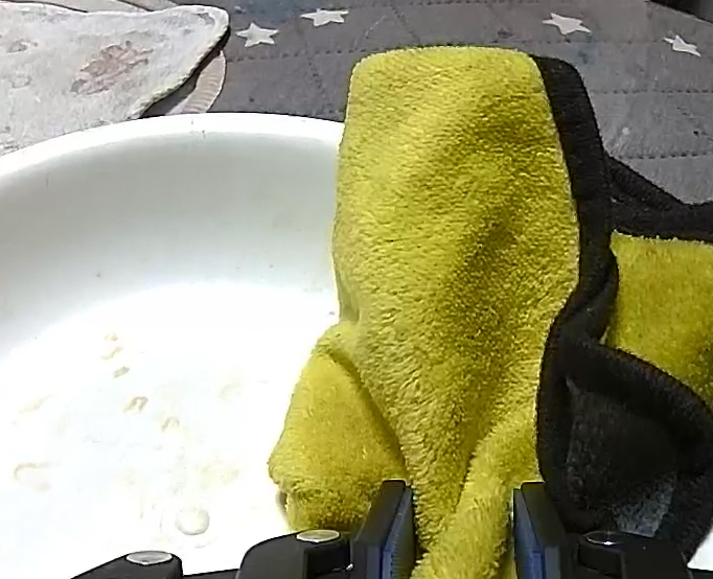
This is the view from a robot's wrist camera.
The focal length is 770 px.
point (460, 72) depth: 15.9 centimetres
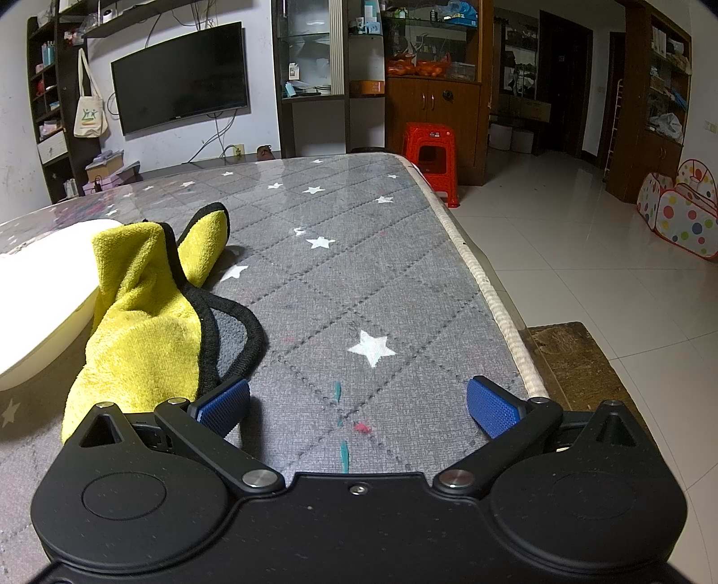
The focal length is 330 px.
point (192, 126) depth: 193.1 centimetres
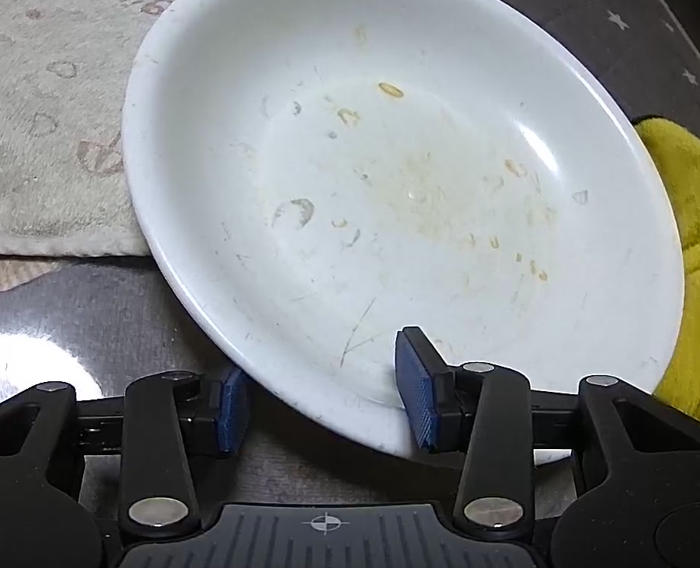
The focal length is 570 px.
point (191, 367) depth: 16.7 centimetres
